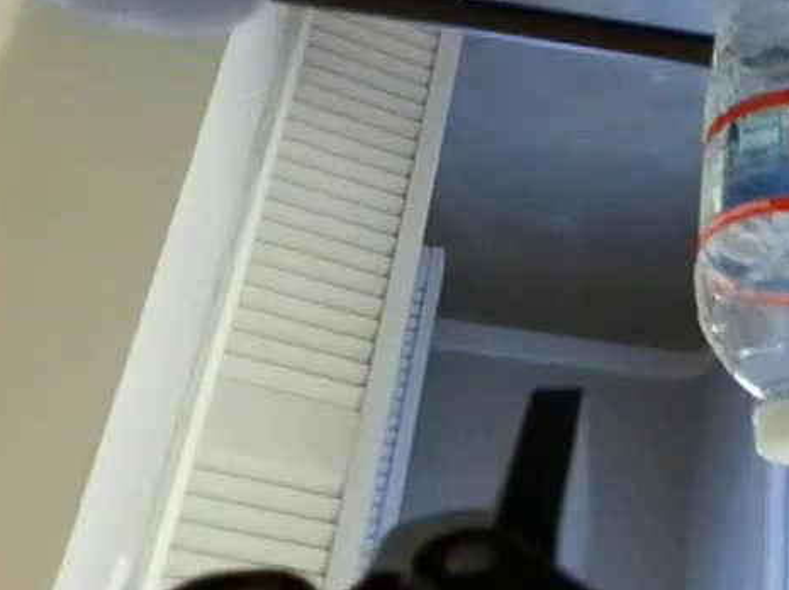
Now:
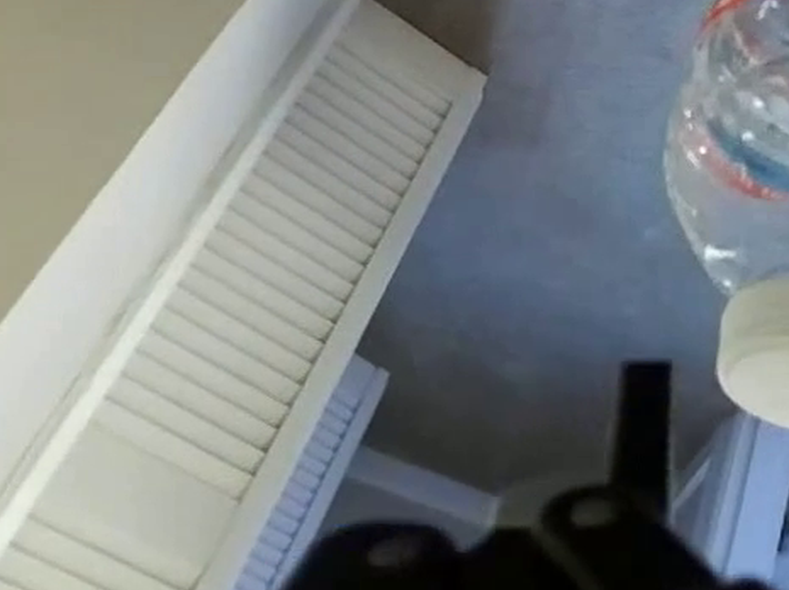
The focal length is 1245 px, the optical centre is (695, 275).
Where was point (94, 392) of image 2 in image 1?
[217, 354]
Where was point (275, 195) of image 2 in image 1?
[314, 133]
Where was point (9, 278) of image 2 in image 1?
[134, 288]
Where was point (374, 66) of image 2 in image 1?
out of view
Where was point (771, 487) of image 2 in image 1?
out of view
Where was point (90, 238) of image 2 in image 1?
[185, 232]
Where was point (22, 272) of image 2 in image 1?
[143, 279]
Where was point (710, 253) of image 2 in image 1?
[738, 376]
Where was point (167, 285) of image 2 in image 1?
[249, 245]
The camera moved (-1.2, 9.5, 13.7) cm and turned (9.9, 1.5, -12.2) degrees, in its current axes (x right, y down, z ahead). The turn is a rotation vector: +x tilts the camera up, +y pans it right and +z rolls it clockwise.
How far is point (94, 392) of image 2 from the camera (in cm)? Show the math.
Match in image 1: (217, 354)
Lens distortion: small
Corrected for the turn = (217, 354) rotated by (-9.9, -1.5, 12.2) degrees = (140, 464)
Parallax in y = 464 - 392 = 72 px
Pixels from centre = 464 - 275 = 189 px
Depth = (focal length · move down - pixels from centre · move ahead) / parallax = (1245 · 9.5 - 189 · 13.7) / 72 = (11827.5 - 2589.3) / 72 = 9238.2 / 72 = 128.3 cm
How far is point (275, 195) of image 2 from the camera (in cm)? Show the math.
Match in image 1: (314, 133)
Lens distortion: small
Corrected for the turn = (314, 133) rotated by (-9.9, -1.5, 12.2) degrees = (298, 266)
Parallax in y = 266 - 195 = 71 px
Pixels from centre = 266 - 275 = -9 px
Depth = (focal length · move down - pixels from centre · move ahead) / parallax = (1245 · 9.5 - (-9) · 13.7) / 71 = (11827.5 - (-123.3)) / 71 = 11950.8 / 71 = 168.3 cm
